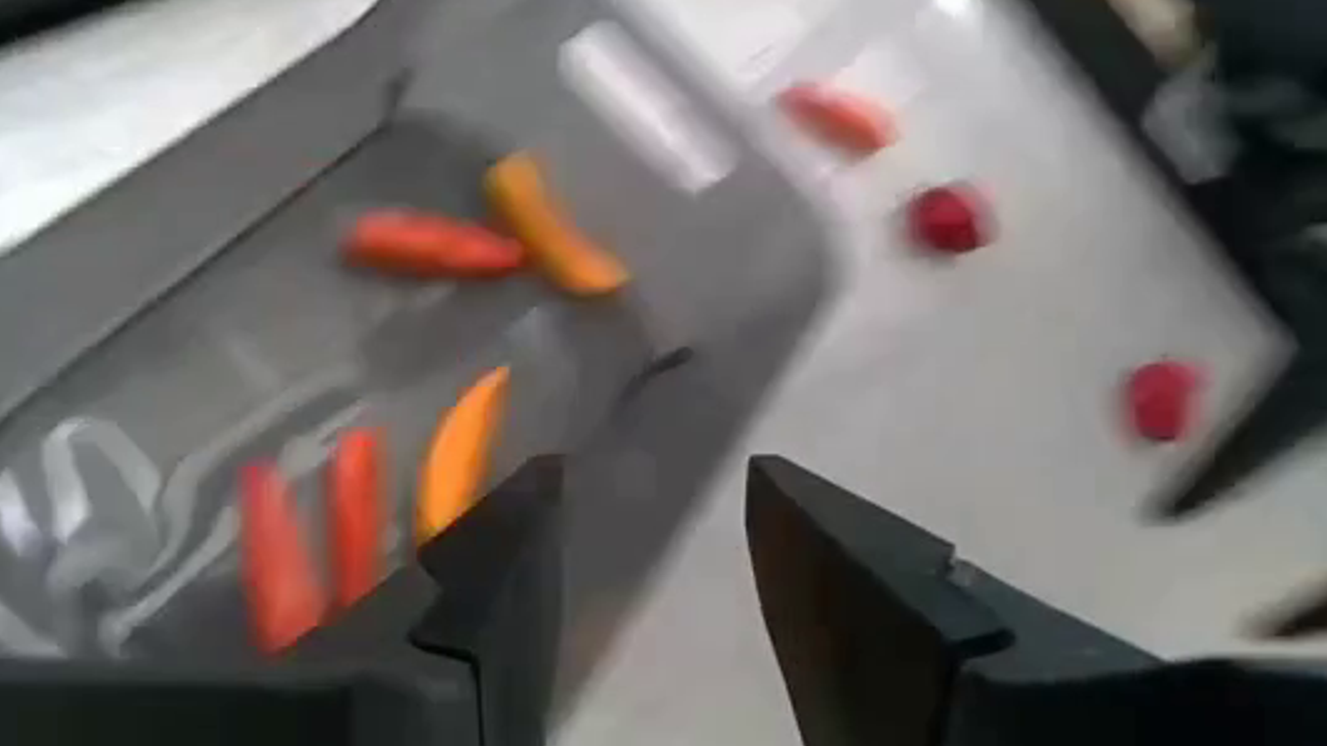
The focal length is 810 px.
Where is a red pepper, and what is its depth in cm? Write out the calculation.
Position in the image: (407, 243)
Edges: (349, 232), (521, 261)
Size in the image = sqrt((521 - 349)^2 + (261 - 232)^2) = 174 px
True size: about 5.4 cm
Depth = focal length * true size / size in the image = 810 * 5.4 / 174 = 25.1 cm
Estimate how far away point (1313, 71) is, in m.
0.164
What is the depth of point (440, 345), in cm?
24.6
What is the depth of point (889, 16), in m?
0.404
